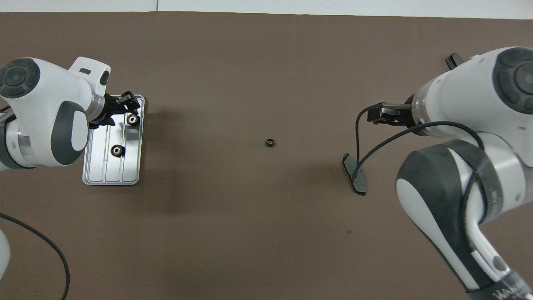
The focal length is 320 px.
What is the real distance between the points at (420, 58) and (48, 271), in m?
1.133
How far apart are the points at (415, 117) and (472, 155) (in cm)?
13.8
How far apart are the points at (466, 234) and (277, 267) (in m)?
0.591
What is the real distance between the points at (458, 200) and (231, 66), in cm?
70.9
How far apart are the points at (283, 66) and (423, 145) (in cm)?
44.1
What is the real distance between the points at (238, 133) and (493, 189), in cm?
65.0
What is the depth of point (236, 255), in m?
0.840
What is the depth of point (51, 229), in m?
0.835
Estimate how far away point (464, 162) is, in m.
0.348
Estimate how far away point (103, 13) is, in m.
0.929
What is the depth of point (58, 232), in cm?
82.9
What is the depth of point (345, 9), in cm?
93.5
